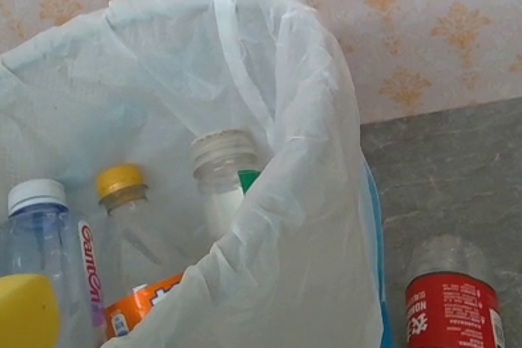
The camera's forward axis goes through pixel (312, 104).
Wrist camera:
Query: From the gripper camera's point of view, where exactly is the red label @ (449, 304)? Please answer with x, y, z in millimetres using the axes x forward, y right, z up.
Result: (333, 88, -129)
